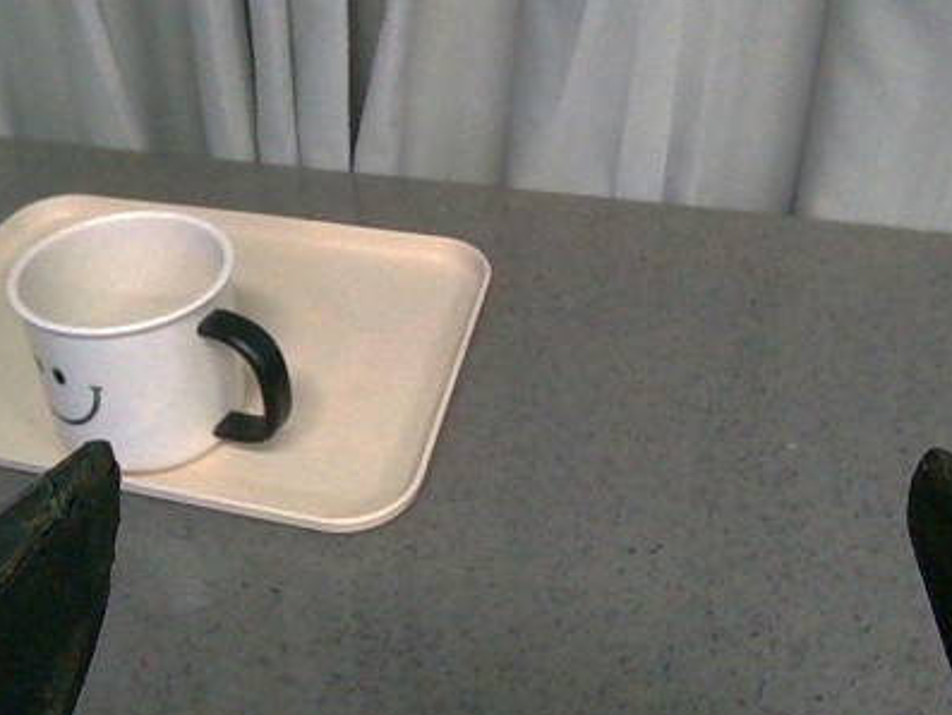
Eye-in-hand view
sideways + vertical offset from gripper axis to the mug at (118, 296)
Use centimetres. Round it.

Left by 16 centimetres; down by 17 centimetres

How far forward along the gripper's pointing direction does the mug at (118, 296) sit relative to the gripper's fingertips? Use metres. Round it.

0.31 metres

